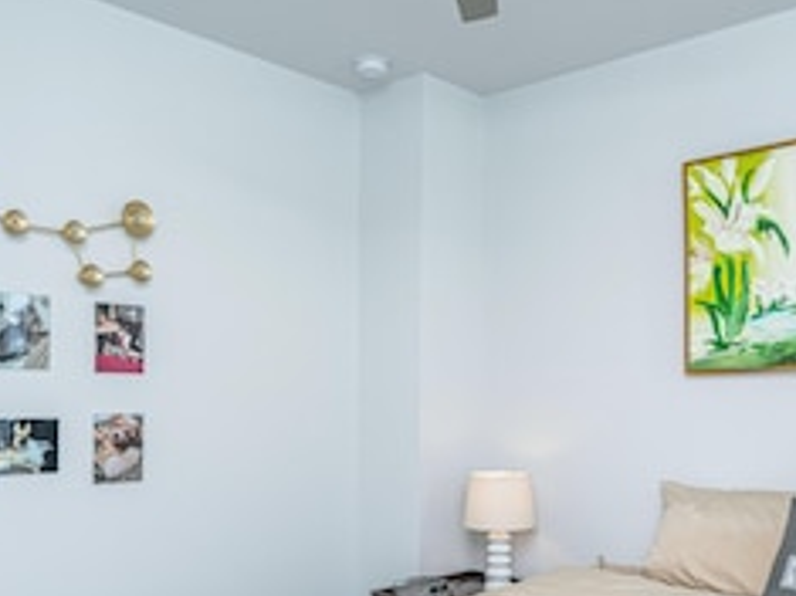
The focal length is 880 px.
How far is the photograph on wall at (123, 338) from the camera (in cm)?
301.2
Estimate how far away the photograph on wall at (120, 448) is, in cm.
301.3
